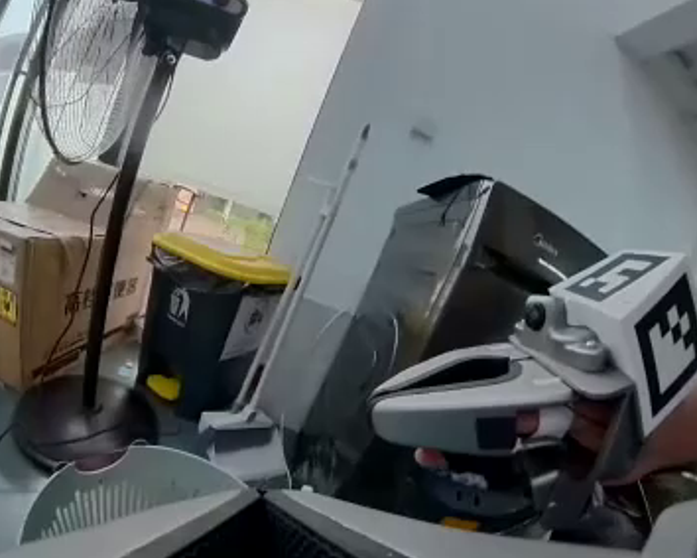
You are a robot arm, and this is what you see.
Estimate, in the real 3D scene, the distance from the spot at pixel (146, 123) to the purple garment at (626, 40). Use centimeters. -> Not in view
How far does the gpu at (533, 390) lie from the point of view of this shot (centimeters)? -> No gpu visible
What is the depth value of the spot at pixel (199, 310) (centimeters)? -> 74.6
What is the distance between the spot at pixel (377, 346) and the spot at pixel (223, 85), measured point to point (centimeters)? -> 143.6
At which pixel can you see a cardboard box, and how far away, in centimeters? -> (26, 280), 46.1 centimetres
